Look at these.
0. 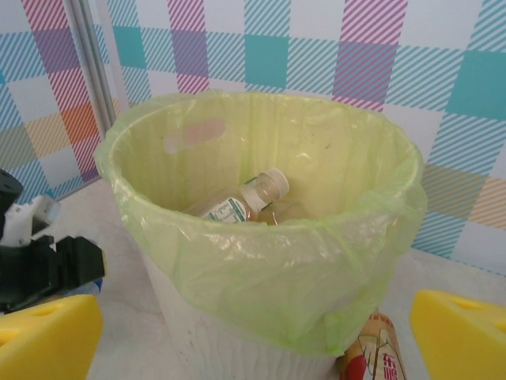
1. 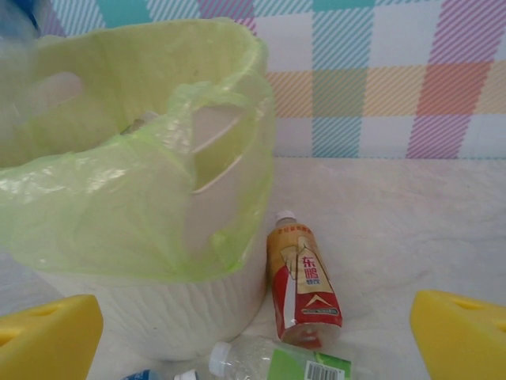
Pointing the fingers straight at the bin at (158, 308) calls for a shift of 7.8 centimetres left and 13.1 centimetres down.
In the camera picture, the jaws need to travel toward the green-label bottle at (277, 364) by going down.
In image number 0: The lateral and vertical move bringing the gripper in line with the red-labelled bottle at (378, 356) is 14.4 centimetres right and 25.0 centimetres down.
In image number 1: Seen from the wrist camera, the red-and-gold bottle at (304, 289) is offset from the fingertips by 5.8 centimetres right.
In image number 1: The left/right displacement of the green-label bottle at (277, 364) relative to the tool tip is 2.4 centimetres right.
